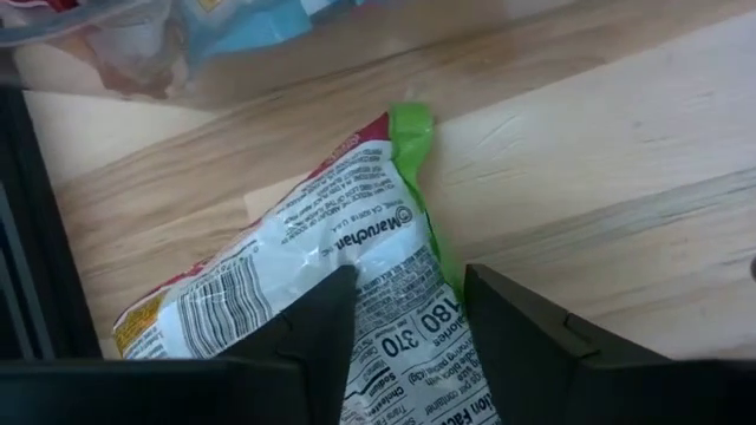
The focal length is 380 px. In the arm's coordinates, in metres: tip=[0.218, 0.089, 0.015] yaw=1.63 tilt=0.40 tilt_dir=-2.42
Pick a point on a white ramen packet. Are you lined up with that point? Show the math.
White ramen packet: pixel (319, 236)
Going straight down, the gripper lands at: (415, 282)
Offset right in the image ≈ -0.024 m
Offset up in the image ≈ 0.013 m
Image right, in the arm's axes = (cos(yaw), sin(yaw)) = (cos(1.63), sin(1.63)) = (-0.059, 0.998)
Image up, in the arm's axes = (-sin(yaw), cos(yaw)) = (-0.998, -0.059)
Move = offset right × image right + offset up × image up = -0.024 × (-0.059, 0.998) + 0.013 × (-0.998, -0.059) = (-0.012, -0.025) m
New position = tip + move = (0.218, 0.089) + (-0.012, -0.025) = (0.206, 0.064) m
Distance to move = √((-0.012)² + (-0.025)²) = 0.028 m
Lined up (within 0.02 m)? 0.028 ≥ 0.02, so no
